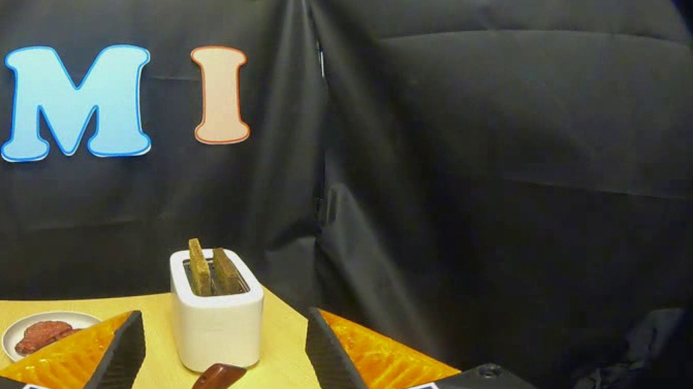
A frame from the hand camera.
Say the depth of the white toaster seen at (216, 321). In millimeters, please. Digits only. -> 366
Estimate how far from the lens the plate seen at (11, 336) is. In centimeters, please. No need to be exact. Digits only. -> 27
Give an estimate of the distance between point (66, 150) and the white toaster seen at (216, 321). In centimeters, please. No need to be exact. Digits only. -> 55
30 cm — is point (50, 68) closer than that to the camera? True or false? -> False
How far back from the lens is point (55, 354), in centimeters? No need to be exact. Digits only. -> 7
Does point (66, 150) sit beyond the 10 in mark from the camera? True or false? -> True
